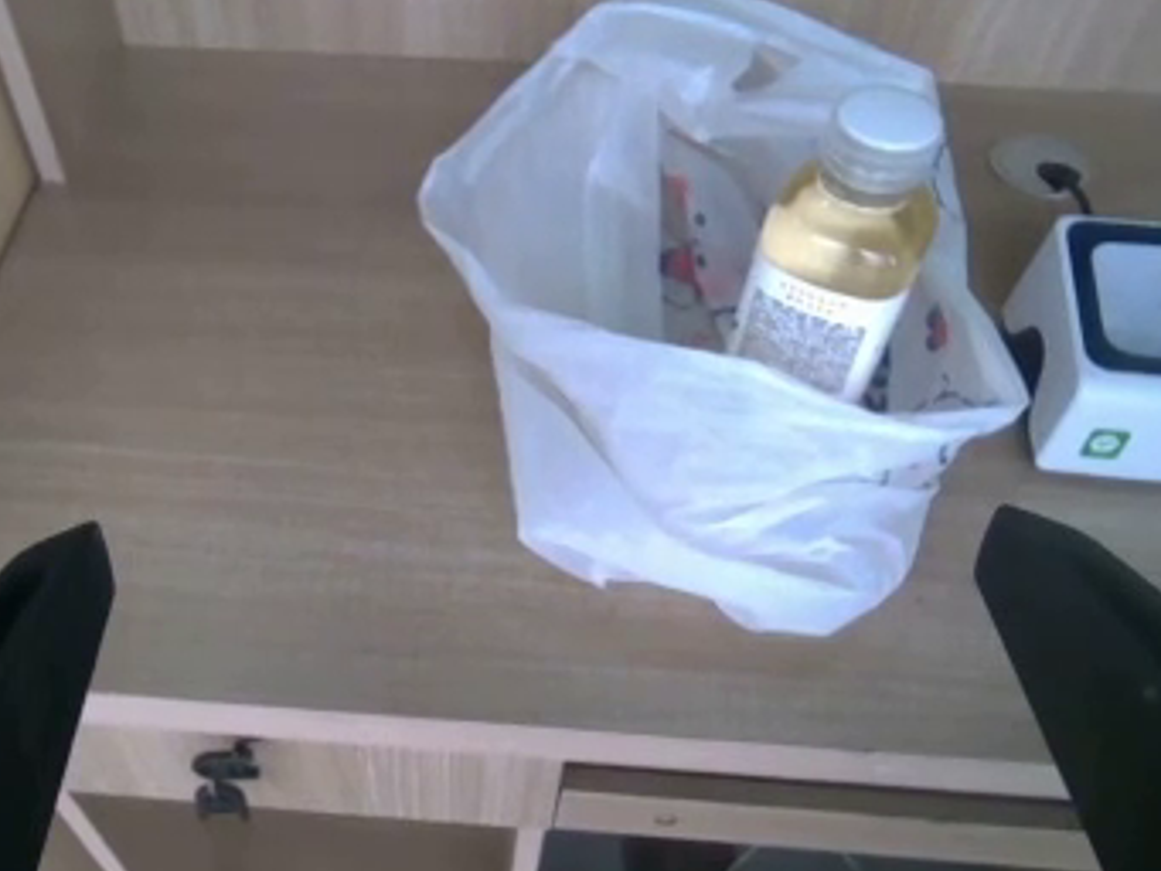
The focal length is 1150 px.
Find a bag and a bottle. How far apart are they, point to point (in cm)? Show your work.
Bag: pixel (720, 484), depth: about 43.0 cm
Bottle: pixel (849, 229), depth: about 40.6 cm
Gap across the image: about 9.7 cm
Depth gap = 43.0 - 40.6 = 2.4 cm
Distance = sqrt(gap across the image^2 + depth gap^2) = sqrt(9.7^2 + 2.4^2) = 10.0 cm
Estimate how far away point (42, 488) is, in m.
0.52
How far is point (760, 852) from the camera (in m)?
1.13
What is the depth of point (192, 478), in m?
0.52
